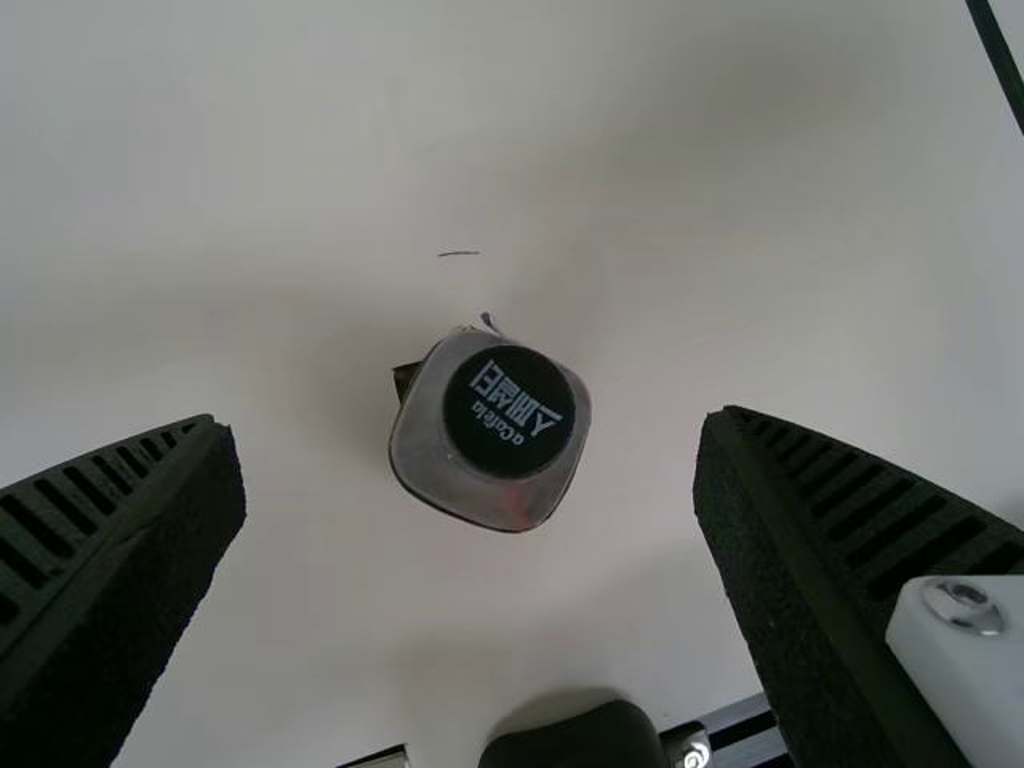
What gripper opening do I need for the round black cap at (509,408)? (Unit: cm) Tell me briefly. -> Roughly 3.6 centimeters.
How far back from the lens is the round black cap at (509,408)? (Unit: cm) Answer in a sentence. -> It's roughly 17.4 centimeters from the lens.
